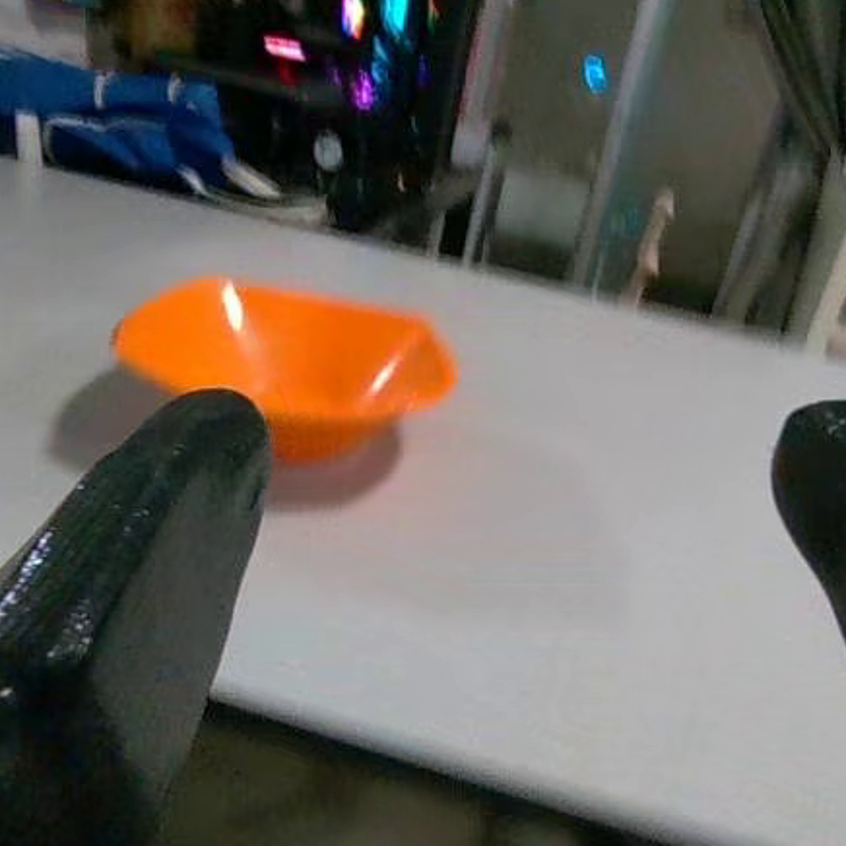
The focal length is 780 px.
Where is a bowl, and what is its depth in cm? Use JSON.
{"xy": [280, 361], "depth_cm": 47.4}
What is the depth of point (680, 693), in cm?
29.4
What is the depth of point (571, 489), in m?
0.430
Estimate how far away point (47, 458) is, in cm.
35.9
